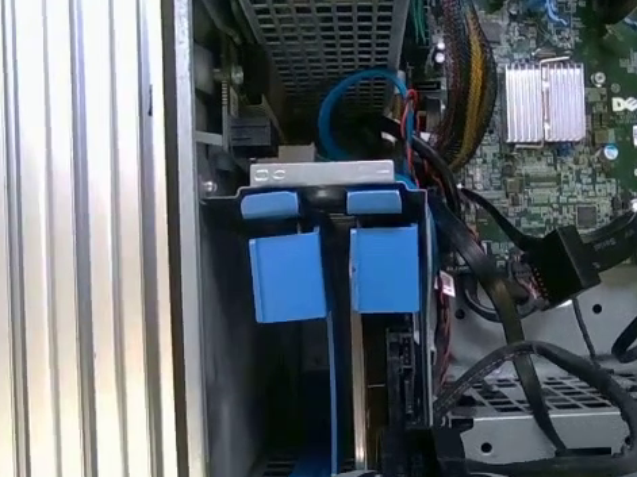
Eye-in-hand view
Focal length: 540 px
Prompt: In the real world, how wide is the connector at pixel <560, 258>, in inches? Number only.
Response: 1.2

Prompt: What is the depth value of the connector at pixel <560, 258>, in inches? Number only.
Response: 10.7

